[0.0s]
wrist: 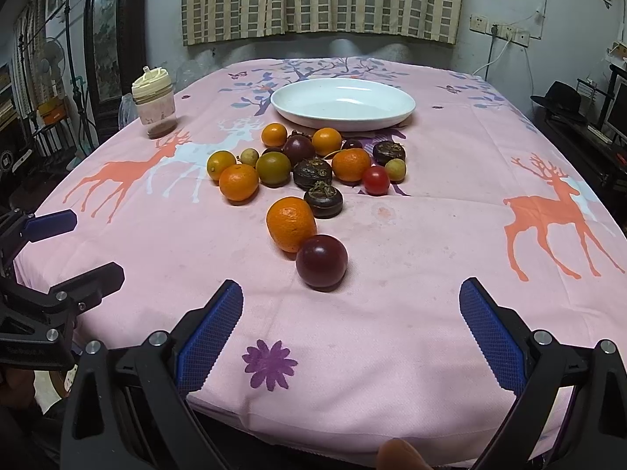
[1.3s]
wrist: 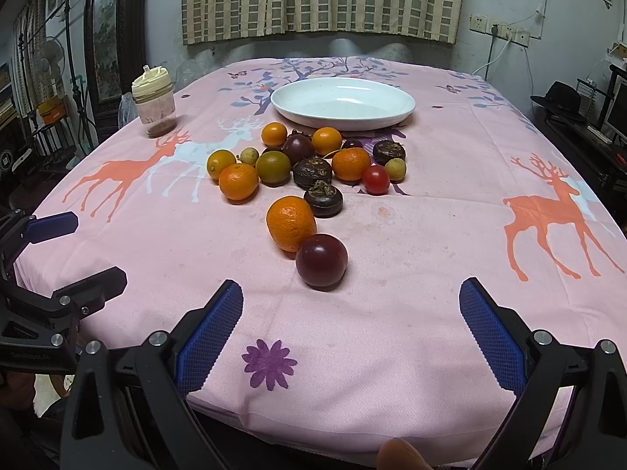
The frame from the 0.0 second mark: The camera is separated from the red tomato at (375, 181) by 11 inches.
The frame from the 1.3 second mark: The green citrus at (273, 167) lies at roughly 11 inches from the camera.
